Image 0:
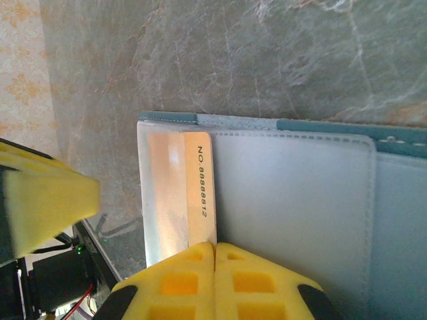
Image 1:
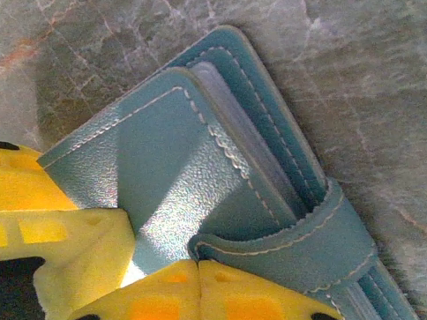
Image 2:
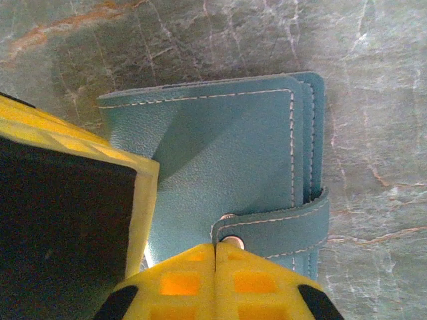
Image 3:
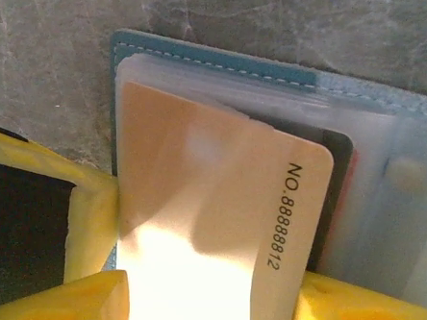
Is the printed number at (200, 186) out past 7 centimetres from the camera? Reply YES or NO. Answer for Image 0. YES
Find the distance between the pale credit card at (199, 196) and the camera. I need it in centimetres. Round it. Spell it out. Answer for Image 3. Nine centimetres
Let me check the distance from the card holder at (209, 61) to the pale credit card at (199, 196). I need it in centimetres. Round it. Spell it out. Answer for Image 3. Three centimetres
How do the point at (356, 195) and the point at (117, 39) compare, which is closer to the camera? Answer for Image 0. The point at (356, 195)
